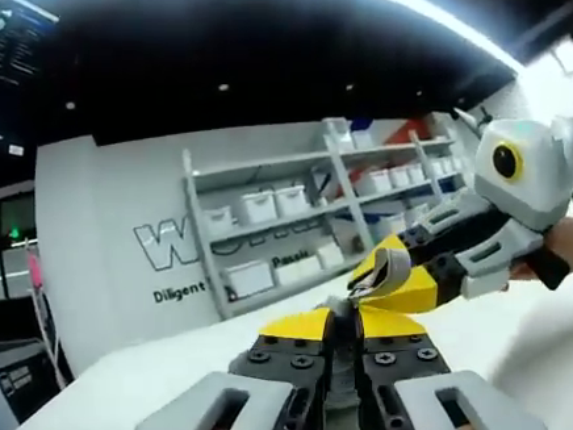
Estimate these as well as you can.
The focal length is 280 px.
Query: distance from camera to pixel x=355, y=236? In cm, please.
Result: about 340.6 cm
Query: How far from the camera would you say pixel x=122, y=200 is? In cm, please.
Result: about 249.5 cm
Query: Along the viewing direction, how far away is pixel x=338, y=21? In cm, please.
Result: about 221.0 cm
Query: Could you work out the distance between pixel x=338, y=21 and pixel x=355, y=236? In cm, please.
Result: about 249.1 cm
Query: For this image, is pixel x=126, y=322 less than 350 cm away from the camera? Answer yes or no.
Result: yes
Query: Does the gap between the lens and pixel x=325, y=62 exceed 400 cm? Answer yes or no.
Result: no
